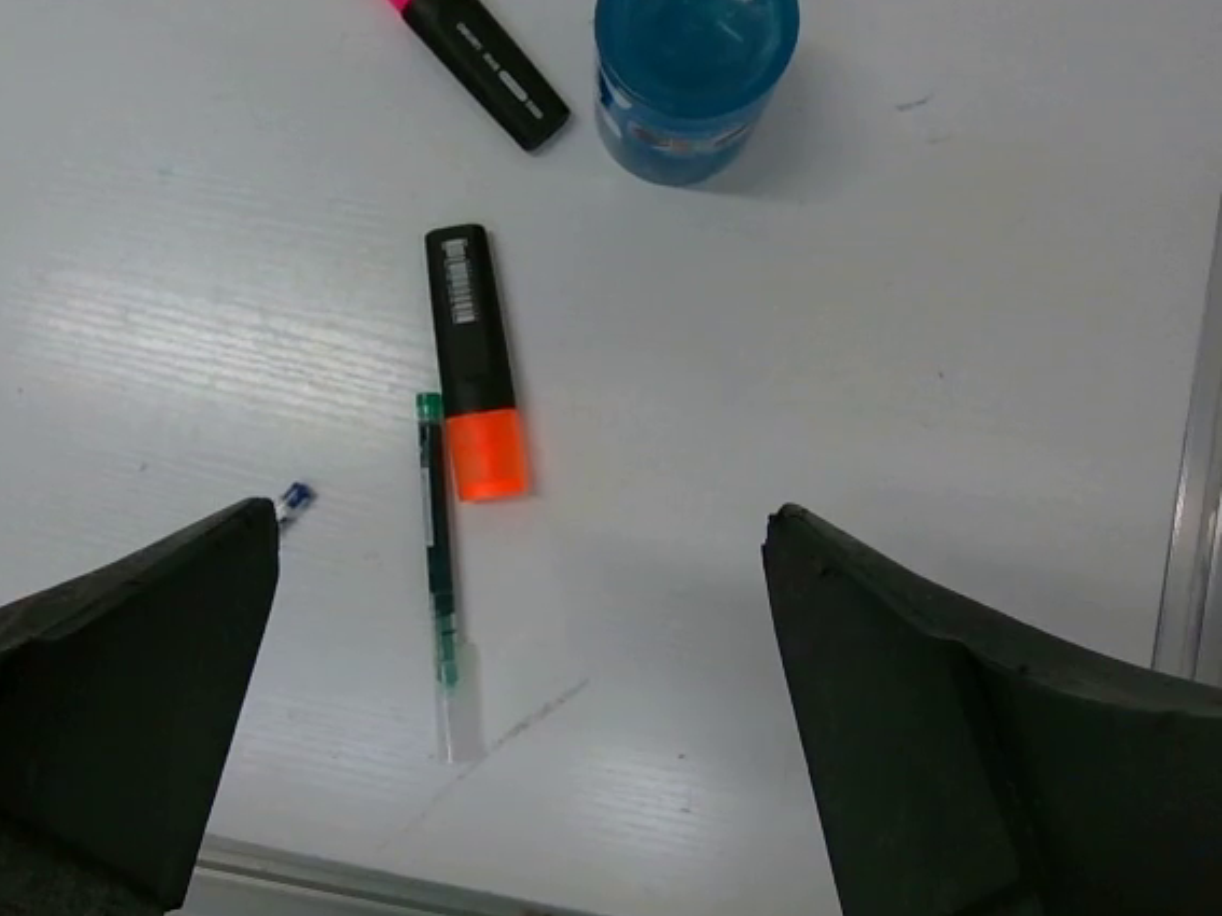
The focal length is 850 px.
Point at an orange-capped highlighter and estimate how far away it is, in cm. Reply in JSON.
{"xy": [481, 393], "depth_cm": 31.6}
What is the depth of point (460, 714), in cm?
32.6
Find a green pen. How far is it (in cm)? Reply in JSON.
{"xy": [438, 572], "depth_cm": 32.1}
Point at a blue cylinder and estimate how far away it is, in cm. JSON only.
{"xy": [695, 52], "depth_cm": 26.3}
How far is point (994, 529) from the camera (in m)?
0.321
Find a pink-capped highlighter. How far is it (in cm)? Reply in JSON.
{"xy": [460, 31], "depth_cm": 32.2}
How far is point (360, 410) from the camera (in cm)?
33.2
